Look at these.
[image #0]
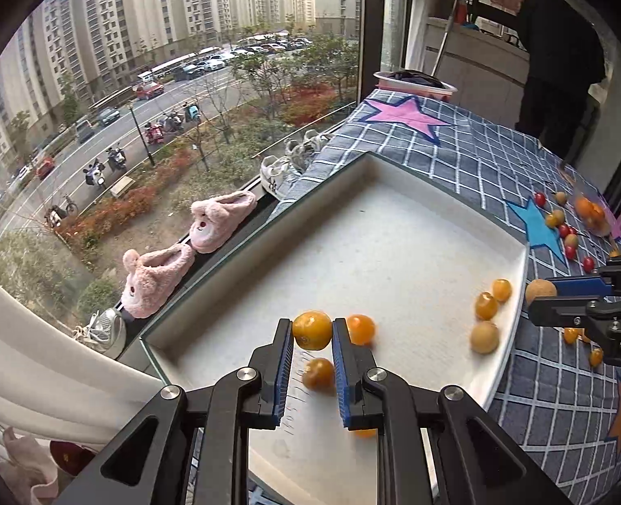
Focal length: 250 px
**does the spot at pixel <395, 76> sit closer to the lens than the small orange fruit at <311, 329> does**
no

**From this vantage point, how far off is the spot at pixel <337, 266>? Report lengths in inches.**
around 8.4 inches

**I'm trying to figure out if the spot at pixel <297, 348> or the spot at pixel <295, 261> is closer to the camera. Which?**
the spot at pixel <297, 348>

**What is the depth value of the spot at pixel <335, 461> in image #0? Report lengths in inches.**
around 4.7 inches

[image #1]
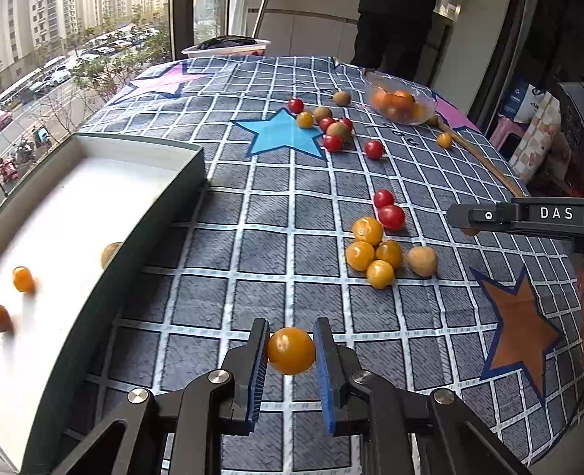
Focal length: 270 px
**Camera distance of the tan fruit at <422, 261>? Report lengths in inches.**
around 7.3 inches

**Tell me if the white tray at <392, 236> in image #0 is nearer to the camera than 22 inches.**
yes

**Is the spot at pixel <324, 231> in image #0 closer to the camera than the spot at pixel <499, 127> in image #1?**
yes

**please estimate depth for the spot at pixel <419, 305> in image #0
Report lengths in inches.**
around 7.4 inches

